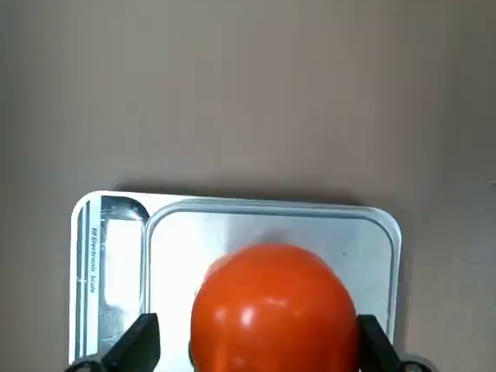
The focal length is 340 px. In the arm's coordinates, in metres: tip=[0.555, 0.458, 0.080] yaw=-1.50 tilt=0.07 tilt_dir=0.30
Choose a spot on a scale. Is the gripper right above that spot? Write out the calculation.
Scale: pixel (177, 259)
Where the gripper would land: (260, 317)
Offset right in the image ~ -0.051 m
Offset up in the image ~ 0.019 m
Image right, in the arm's axes = (cos(yaw), sin(yaw)) = (cos(-1.50), sin(-1.50)) = (0.071, -0.997)
Image up, in the arm's axes = (-sin(yaw), cos(yaw)) = (0.997, 0.071)
Move = offset right * image right + offset up * image up = -0.051 * (0.071, -0.997) + 0.019 * (0.997, 0.071) = (0.015, 0.052) m
Goal = tip + move = (0.555, 0.458) + (0.015, 0.052) = (0.570, 0.510) m
Distance to move = sqrt(0.015**2 + 0.052**2) = 0.054 m
Lined up (within 0.02 m)? 0.054 >= 0.02, so no
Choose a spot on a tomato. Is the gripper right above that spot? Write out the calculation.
Tomato: pixel (274, 328)
Where the gripper would land: (260, 317)
Offset right in the image ~ 0.008 m
Offset up in the image ~ 0.011 m, ignoring height (the point only appears below the landing spot because of the viewpoint)
Image right, in the arm's axes = (cos(yaw), sin(yaw)) = (cos(-1.50), sin(-1.50)) = (0.071, -0.997)
Image up, in the arm's axes = (-sin(yaw), cos(yaw)) = (0.997, 0.071)
Move = offset right * image right + offset up * image up = 0.008 * (0.071, -0.997) + 0.011 * (0.997, 0.071) = (0.012, -0.007) m
Goal = tip + move = (0.555, 0.458) + (0.012, -0.007) = (0.567, 0.451) m
Distance to move = sqrt(0.012**2 + (-0.007)**2) = 0.014 m
Lined up (within 0.02 m)? 0.014 < 0.02, so yes
